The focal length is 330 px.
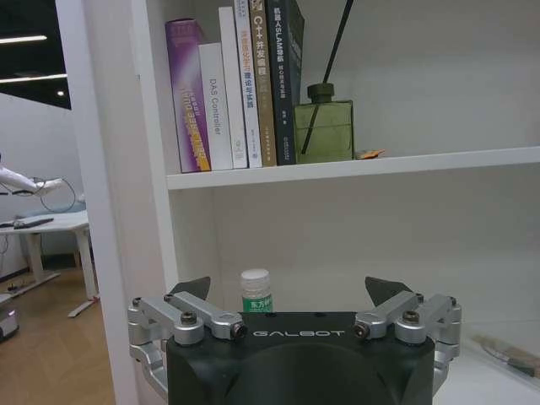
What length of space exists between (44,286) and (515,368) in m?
3.856

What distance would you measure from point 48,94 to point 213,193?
4.930m

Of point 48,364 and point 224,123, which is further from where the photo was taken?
point 48,364

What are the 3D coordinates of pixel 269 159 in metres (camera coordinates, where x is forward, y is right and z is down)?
(0.453, -0.001, -0.063)

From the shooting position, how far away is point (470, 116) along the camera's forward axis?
0.611 meters

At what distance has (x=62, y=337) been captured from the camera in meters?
2.256

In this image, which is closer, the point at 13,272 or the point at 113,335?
the point at 113,335

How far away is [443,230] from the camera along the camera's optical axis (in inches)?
25.25

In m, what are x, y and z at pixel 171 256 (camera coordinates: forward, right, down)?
(0.421, -0.125, 0.066)

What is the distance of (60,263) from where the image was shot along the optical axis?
3.914 m

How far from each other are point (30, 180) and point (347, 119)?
2659 mm

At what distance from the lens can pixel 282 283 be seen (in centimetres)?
67.0

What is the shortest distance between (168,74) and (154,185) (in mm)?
153

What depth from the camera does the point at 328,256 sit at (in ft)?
2.160

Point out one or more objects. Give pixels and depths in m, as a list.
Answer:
- bottle [256, 291]: 0.445 m

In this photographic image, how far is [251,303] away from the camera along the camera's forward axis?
1.460 feet

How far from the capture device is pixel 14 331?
2361 millimetres

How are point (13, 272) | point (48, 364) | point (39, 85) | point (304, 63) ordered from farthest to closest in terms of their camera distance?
point (39, 85)
point (13, 272)
point (48, 364)
point (304, 63)
